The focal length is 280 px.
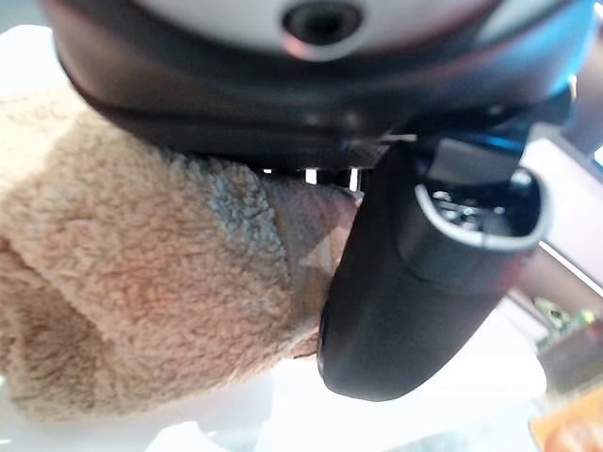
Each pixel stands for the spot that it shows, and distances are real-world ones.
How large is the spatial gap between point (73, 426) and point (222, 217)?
0.095 meters

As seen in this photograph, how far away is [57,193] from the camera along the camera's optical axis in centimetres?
5.6

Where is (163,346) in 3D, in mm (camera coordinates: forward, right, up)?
(67, -36, -25)

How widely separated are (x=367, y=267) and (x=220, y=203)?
36 mm

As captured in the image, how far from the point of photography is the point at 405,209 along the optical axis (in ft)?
0.169

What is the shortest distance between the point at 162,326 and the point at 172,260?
0.016 metres

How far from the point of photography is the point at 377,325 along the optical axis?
0.063m

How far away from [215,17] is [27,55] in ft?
0.565

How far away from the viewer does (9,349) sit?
6.2cm

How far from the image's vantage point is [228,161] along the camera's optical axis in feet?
0.215

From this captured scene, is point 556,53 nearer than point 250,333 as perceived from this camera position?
Yes

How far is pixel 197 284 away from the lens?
66mm

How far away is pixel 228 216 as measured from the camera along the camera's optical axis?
65mm

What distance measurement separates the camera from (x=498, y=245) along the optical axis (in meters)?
0.047

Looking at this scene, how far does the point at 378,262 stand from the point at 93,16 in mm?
59

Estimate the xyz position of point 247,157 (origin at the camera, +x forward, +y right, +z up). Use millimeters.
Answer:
(67, -16, 19)

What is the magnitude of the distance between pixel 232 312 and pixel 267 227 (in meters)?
0.022

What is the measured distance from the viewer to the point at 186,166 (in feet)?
0.202

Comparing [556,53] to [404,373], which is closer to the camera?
[556,53]

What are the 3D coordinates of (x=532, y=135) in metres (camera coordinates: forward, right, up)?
(0.050, 0.038, 0.018)

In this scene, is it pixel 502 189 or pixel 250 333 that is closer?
pixel 502 189
